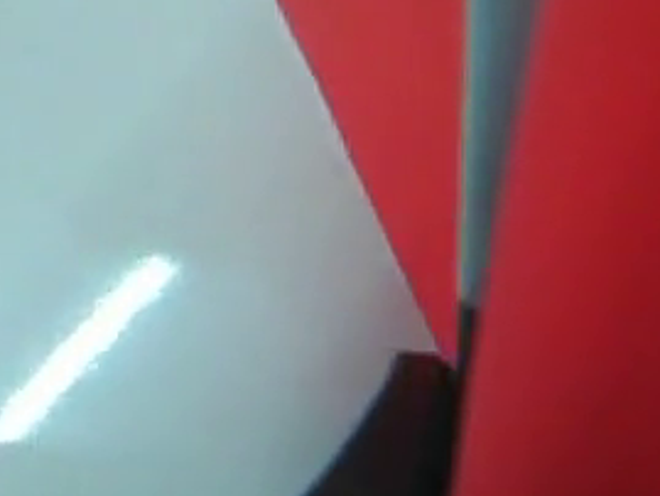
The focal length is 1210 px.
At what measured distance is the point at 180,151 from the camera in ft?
0.552

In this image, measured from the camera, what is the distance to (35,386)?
16.0 cm

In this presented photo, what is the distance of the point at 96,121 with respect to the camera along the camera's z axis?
167 millimetres

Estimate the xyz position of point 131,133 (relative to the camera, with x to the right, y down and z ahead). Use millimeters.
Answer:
(-27, -16, 168)

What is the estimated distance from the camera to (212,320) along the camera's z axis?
0.541ft

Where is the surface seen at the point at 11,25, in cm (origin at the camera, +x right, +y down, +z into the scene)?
(-4.3, -3.0, 16.8)

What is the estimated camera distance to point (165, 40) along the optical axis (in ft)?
0.561

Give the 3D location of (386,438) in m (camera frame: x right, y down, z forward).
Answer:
(0.005, 0.015, 0.099)

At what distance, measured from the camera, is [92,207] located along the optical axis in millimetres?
165

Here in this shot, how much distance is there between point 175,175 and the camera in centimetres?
16.8

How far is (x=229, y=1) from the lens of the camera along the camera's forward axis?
0.174m

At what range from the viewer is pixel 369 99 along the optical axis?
17.5 cm
